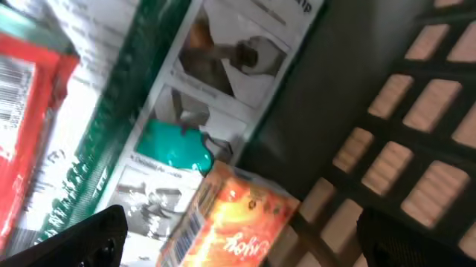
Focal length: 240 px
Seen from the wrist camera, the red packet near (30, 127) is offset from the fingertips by 9.2 cm left.
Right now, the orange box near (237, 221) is 3.2 cm from the gripper tips.
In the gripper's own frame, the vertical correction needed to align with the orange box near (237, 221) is 2.3 cm down.
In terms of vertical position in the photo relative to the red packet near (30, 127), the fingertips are further down.
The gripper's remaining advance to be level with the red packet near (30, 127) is 2.5 cm.
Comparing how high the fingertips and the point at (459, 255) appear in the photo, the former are higher.
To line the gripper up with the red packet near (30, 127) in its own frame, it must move 2.8 cm up.
